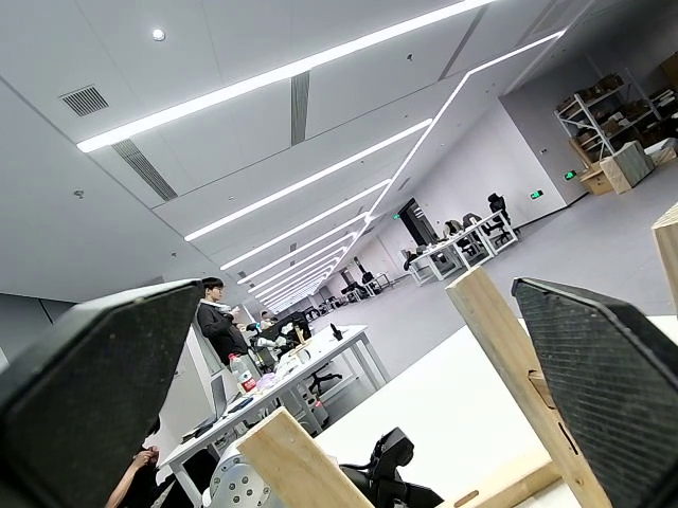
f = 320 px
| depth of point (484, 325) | 25.2 cm |
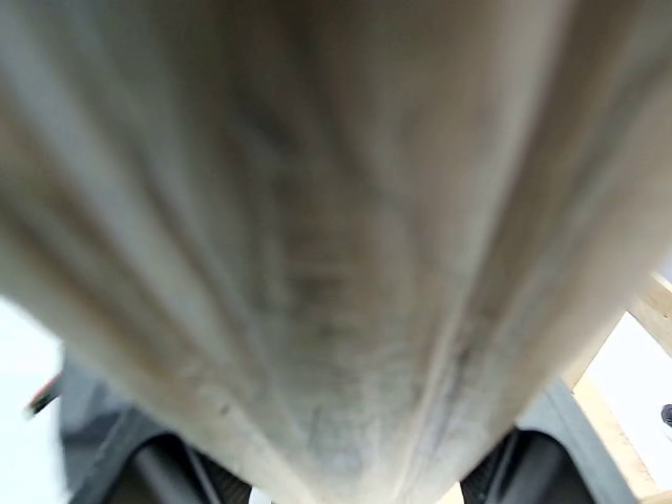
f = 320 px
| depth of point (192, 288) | 5.1 cm |
